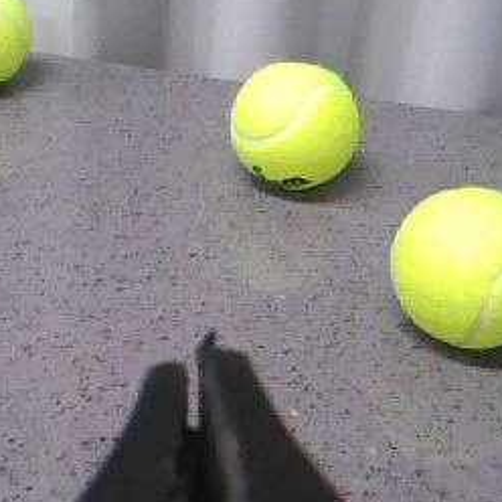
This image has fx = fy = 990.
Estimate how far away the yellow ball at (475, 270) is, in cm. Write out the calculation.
Actual size ~ 6.5 cm
Opposite edges: (475, 187), (475, 349)
Size in pixels = 349 - 187 = 162 px
Depth = focal length * actual size / size in pixels = 990 * 6.5 / 162 = 39.7 cm
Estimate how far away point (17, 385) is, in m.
0.382
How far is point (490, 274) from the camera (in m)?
0.389
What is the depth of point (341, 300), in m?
0.445
